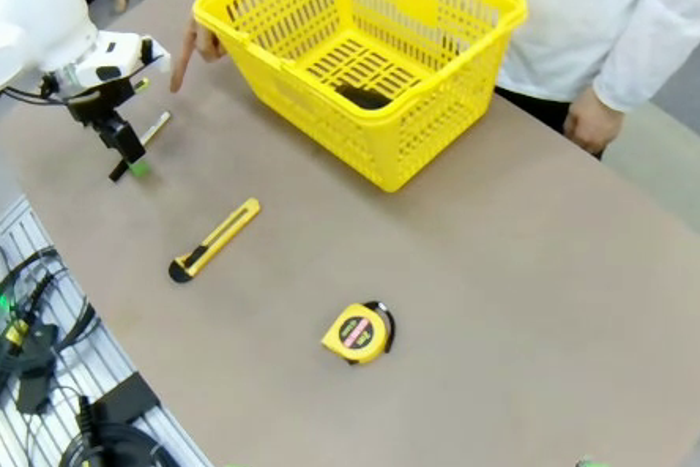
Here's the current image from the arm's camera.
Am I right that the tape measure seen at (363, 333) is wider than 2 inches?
yes
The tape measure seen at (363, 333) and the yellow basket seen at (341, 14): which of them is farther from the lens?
the yellow basket
